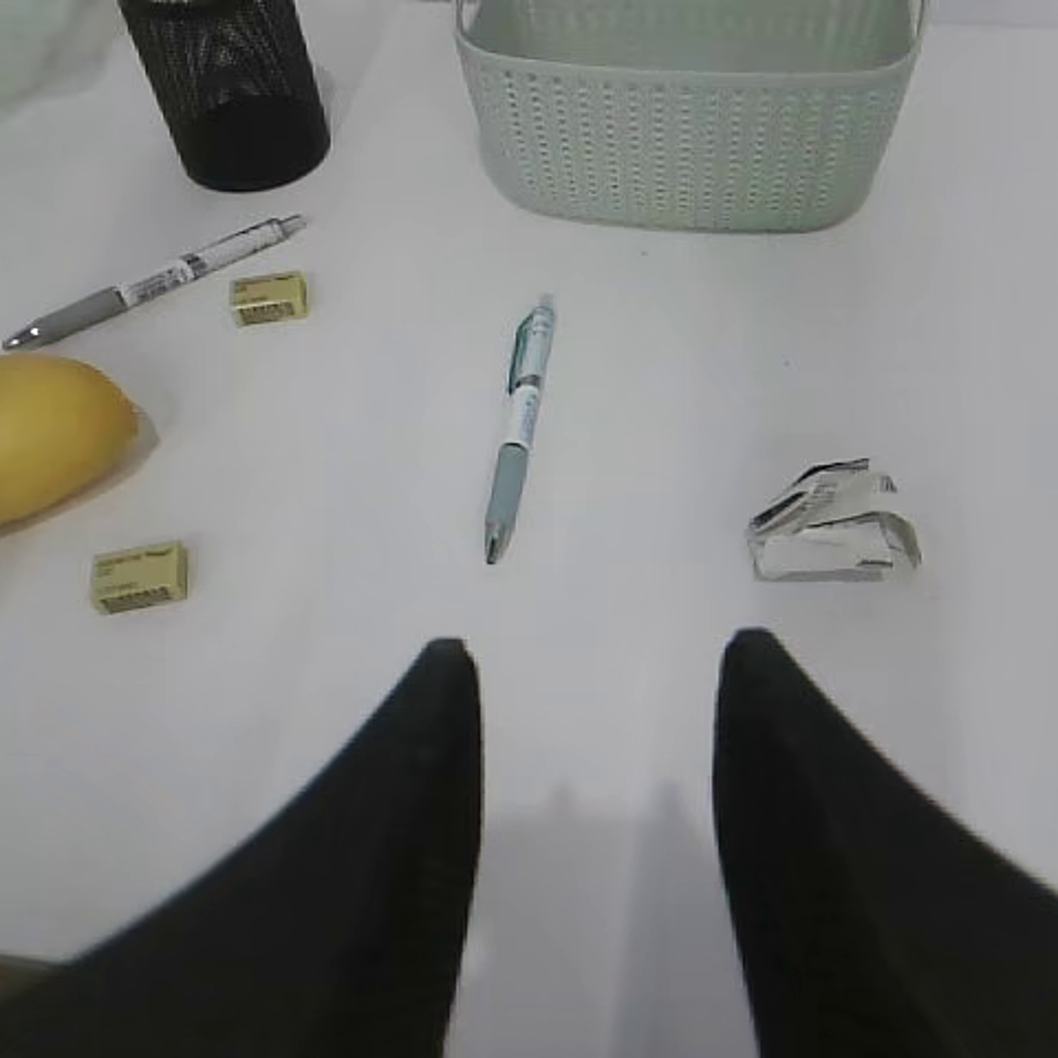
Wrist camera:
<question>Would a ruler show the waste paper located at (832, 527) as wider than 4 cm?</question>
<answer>Yes.</answer>
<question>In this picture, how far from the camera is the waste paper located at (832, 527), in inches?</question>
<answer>~15.8 in.</answer>
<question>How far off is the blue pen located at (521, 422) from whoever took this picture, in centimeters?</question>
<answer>~43.6 cm.</answer>
